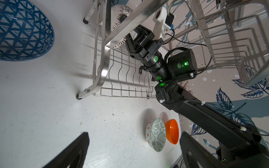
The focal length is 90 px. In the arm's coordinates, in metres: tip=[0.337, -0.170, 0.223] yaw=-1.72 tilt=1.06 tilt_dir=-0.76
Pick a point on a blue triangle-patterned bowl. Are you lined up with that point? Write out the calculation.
Blue triangle-patterned bowl: pixel (24, 28)
Spot straight below the gripper: (71, 124)
Error right in the picture: about -0.122 m
Error up in the picture: about 0.177 m
Picture right, in the arm's axes = (cos(yaw), sin(yaw)) = (cos(-1.72), sin(-1.72)) = (-0.149, -0.989)
Picture up, in the arm's axes = (-sin(yaw), cos(yaw)) = (0.989, -0.149)
Move = error right * picture right + error up * picture up = -0.122 * (-0.149, -0.989) + 0.177 * (0.989, -0.149) = (0.193, 0.094) m
Goal = tip + move = (0.337, -0.170) + (0.193, 0.094) = (0.530, -0.076) m
Distance to move = sqrt(0.193^2 + 0.094^2) = 0.215 m
Lined up (within 0.02 m)? 0.215 >= 0.02, so no
